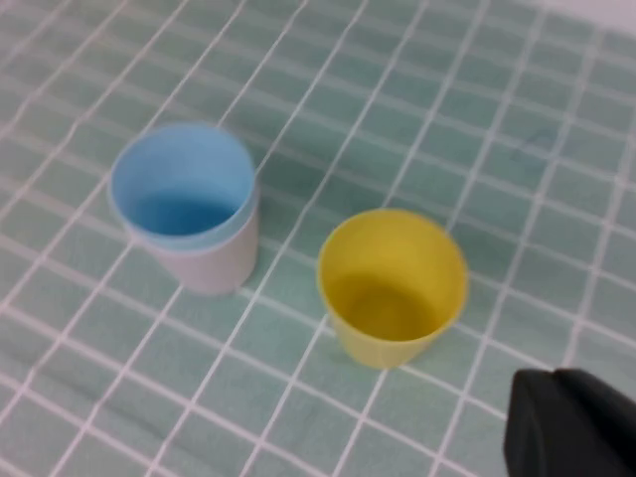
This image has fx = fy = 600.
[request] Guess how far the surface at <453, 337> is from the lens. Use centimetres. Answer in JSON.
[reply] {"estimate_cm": 38.5}
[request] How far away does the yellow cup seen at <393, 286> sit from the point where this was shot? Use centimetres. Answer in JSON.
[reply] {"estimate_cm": 37.9}
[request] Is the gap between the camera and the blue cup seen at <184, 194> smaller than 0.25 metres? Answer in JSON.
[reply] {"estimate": false}
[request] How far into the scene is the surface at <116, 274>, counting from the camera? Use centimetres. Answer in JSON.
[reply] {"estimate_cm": 40.3}
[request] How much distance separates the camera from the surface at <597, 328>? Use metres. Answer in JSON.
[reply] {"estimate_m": 0.390}
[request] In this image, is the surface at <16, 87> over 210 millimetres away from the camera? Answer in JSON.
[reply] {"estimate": true}
